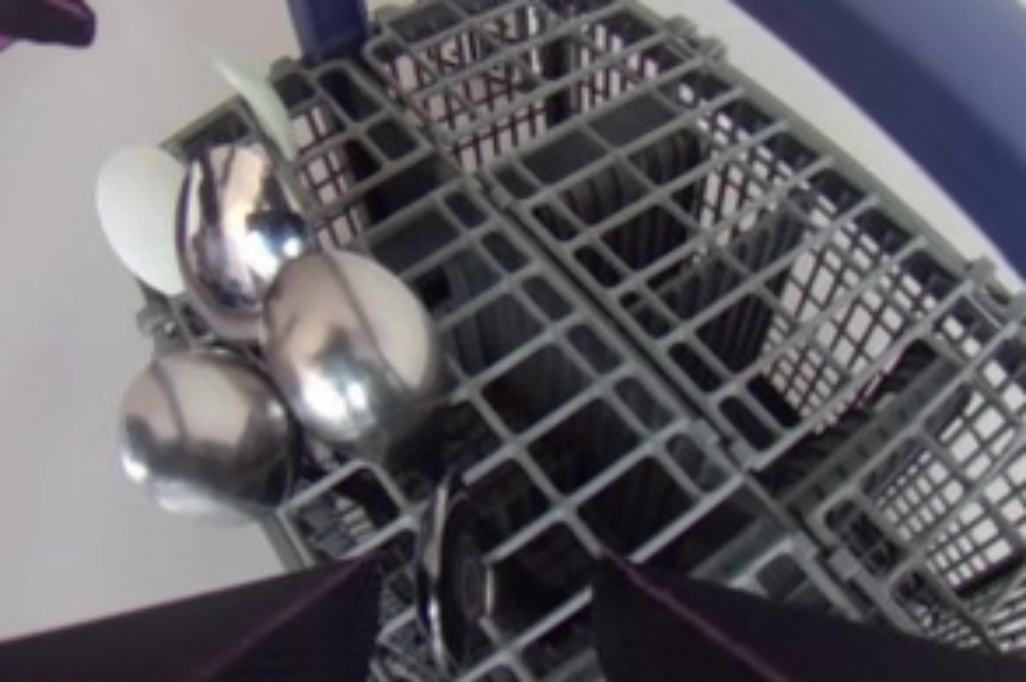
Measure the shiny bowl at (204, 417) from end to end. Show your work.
Real size ≈ 2.6 cm
Endpoints: (208, 351), (208, 519)
Size in pixels = 519 − 351 = 168 px
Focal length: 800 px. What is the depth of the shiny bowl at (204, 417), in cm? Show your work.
Depth = focal length × real size / size in pixels = 800 × 2.6 / 168 = 12.4 cm
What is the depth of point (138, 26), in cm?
42.7
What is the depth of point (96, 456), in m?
0.28
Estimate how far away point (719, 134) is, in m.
0.18
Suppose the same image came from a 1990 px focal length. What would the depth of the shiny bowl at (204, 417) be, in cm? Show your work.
Depth = focal length × real size / size in pixels = 1990 × 2.6 / 168 = 30.8 cm
